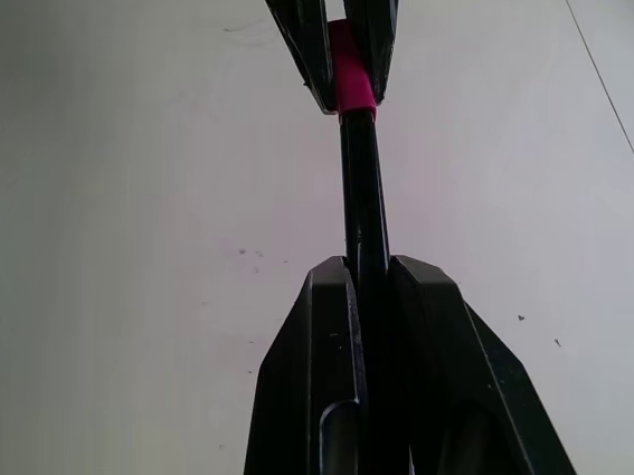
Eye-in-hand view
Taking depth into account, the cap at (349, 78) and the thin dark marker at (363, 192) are 33 millimetres apart.
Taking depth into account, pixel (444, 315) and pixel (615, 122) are 284 millimetres apart.
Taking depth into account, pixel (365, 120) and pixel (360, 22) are 27 millimetres apart.
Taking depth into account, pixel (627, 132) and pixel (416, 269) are 273 millimetres apart.
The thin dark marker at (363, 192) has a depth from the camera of 98 millimetres.
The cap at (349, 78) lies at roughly 112 millimetres from the camera.
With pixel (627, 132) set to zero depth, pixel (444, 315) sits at -211 millimetres.
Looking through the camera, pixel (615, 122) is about 281 millimetres away.
